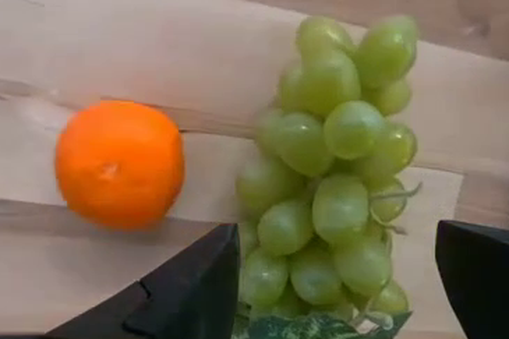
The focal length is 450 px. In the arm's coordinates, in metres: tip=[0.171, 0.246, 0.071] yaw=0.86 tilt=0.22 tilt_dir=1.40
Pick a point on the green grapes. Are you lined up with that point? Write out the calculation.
Green grapes: pixel (332, 191)
Spot straight below the gripper: (300, 180)
Offset right in the picture ≈ 0.008 m
Offset up in the picture ≈ -0.001 m
Picture right, in the arm's axes = (cos(yaw), sin(yaw)) = (cos(0.86), sin(0.86)) = (0.652, 0.758)
Picture up, in the arm's axes = (-sin(yaw), cos(yaw)) = (-0.758, 0.652)
Move = offset right × picture right + offset up × picture up = 0.008 × (0.652, 0.758) + (-0.001) × (-0.758, 0.652) = (0.006, 0.005) m
New position = tip + move = (0.171, 0.246) + (0.006, 0.005) = (0.177, 0.251) m
Distance to move = √(0.006² + 0.005²) = 0.008 m
Lined up (within 0.02 m)? 0.008 < 0.02, so yes
